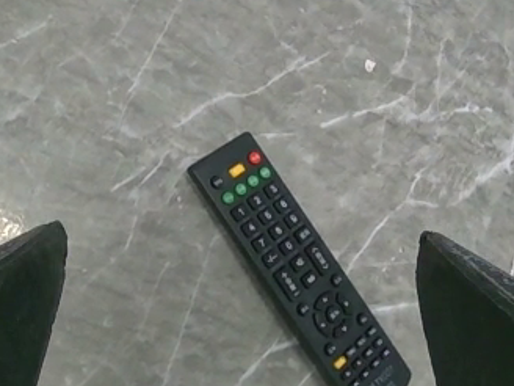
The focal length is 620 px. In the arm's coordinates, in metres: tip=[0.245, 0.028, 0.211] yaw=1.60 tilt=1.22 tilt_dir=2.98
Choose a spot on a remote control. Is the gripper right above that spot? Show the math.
Remote control: pixel (340, 336)
Spot straight below the gripper: (74, 298)
Offset right in the picture ~ 0.150 m
Offset up in the picture ~ -0.016 m
Picture right, in the arm's axes = (cos(yaw), sin(yaw)) = (cos(1.60), sin(1.60)) = (-0.029, 1.000)
Picture up, in the arm's axes = (-sin(yaw), cos(yaw)) = (-1.000, -0.029)
Move = offset right * picture right + offset up * picture up = 0.150 * (-0.029, 1.000) + (-0.016) * (-1.000, -0.029) = (0.012, 0.150) m
New position = tip + move = (0.245, 0.028) + (0.012, 0.150) = (0.257, 0.178) m
Distance to move = sqrt(0.012**2 + 0.150**2) = 0.150 m
Lined up (within 0.02 m)? 0.150 >= 0.02, so no
